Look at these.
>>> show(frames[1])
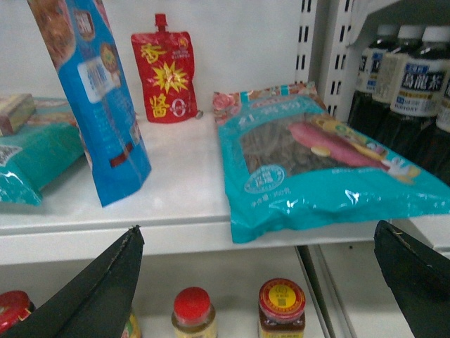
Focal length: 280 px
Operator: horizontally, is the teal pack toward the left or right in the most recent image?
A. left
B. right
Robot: B
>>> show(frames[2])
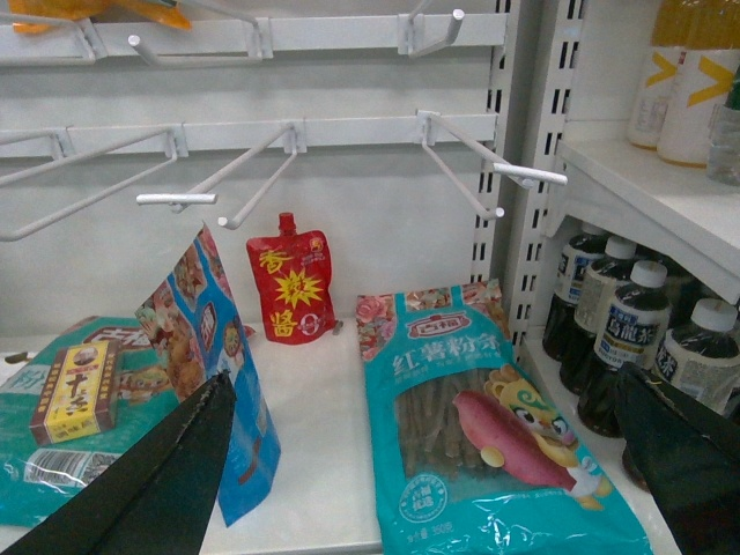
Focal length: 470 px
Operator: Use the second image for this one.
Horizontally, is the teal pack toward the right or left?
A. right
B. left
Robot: B
